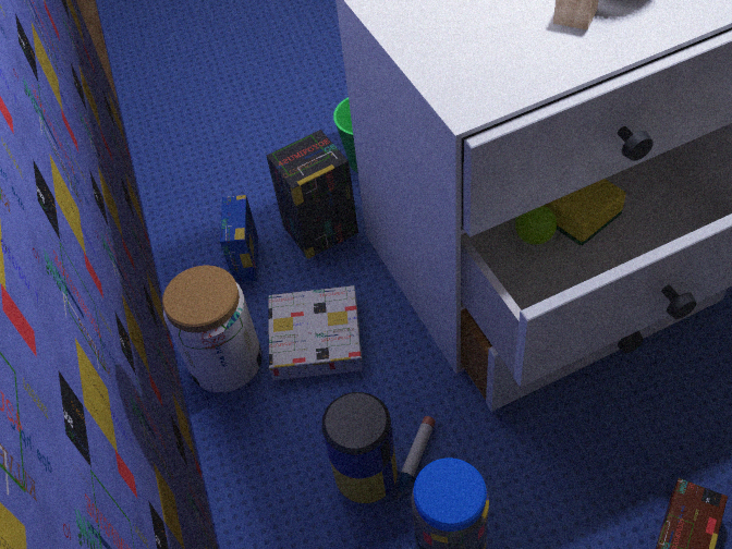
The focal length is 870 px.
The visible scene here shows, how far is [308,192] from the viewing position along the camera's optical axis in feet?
3.353

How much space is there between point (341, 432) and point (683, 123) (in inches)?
16.86

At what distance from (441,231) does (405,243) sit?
0.451 ft

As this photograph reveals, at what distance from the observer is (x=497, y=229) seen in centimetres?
94.4

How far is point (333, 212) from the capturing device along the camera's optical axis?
107.2cm

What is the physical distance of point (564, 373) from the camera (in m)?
0.959

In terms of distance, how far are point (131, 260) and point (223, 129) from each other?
29.1 cm

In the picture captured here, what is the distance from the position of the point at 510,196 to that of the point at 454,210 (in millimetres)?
50

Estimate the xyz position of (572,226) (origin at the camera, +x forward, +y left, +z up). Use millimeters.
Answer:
(909, -215, 50)

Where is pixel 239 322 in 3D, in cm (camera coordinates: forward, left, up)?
(92.1, 13.5, -5.1)

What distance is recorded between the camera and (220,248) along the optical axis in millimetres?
1130

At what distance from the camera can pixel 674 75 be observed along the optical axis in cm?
75.1

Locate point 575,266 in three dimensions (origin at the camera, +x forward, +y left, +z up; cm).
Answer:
(90.5, -21.7, 0.8)

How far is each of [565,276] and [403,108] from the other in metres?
0.254

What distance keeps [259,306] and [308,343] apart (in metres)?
0.106

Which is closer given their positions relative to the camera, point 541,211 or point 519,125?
point 519,125

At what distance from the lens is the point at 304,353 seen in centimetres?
98.7

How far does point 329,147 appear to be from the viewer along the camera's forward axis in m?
1.039

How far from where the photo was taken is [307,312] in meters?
1.022
